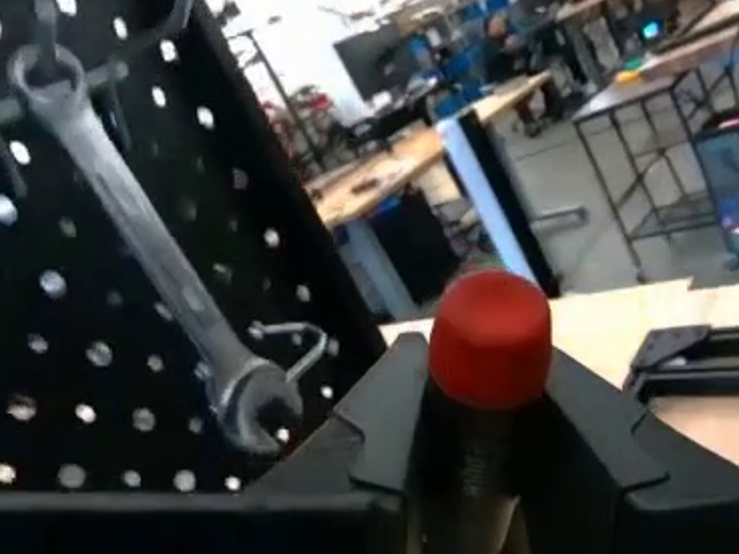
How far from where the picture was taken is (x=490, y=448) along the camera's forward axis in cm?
8.1

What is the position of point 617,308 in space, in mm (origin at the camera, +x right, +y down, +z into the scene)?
(289, 36, 738)

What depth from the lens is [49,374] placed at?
19.4 centimetres

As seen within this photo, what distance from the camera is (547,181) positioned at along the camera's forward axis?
416.9 cm

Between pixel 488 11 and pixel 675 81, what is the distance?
302.3 centimetres

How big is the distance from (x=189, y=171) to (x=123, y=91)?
0.108 ft

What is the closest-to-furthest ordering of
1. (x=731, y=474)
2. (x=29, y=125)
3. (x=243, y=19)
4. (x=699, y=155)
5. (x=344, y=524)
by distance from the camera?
(x=344, y=524) < (x=731, y=474) < (x=29, y=125) < (x=699, y=155) < (x=243, y=19)

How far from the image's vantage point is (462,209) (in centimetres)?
420.6

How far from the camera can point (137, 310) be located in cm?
21.2

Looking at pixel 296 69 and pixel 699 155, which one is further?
pixel 296 69

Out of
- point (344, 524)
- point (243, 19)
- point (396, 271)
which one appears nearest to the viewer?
point (344, 524)

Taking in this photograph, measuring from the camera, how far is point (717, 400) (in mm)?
510

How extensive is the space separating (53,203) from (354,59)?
13.676 feet

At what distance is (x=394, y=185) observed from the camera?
8.851 ft

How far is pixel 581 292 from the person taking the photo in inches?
108.31

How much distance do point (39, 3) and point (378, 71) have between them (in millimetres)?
4210

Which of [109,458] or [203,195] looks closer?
[109,458]

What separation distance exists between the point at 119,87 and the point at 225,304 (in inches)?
3.12

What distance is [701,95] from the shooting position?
2.159 meters

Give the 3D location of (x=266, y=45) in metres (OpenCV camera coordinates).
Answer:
(-0.655, -1.487, 4.161)

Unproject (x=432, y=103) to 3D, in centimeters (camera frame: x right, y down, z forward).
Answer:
(41.8, -113.5, 419.1)

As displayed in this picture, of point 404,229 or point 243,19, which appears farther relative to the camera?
point 243,19

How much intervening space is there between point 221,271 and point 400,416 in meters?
0.171
